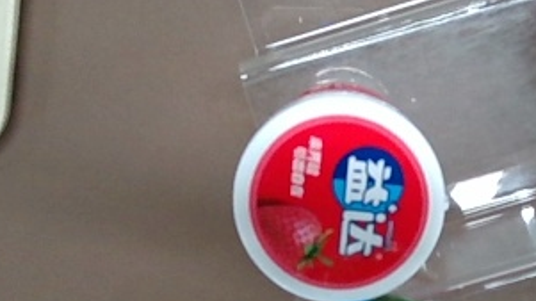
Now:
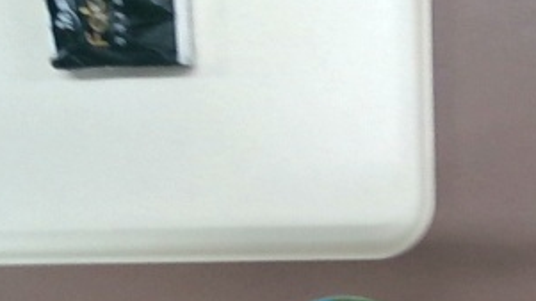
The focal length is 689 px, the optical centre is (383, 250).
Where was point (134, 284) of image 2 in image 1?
out of view
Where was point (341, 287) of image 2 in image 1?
out of view
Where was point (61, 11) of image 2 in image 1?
out of view
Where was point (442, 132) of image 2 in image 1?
[39, 33]
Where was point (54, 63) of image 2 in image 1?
out of view
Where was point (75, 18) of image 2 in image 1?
out of view
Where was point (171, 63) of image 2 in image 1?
out of view
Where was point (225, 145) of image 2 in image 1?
out of view
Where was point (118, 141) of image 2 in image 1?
out of view
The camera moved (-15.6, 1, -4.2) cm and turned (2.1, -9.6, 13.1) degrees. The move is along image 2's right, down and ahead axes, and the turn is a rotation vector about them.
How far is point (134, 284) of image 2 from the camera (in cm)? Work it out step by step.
In image 1: out of view, so can't triangulate
Depth by eye ≈ 41.9 cm
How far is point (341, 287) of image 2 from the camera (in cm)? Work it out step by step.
In image 1: out of view, so can't triangulate
Depth by eye ≈ 41.2 cm
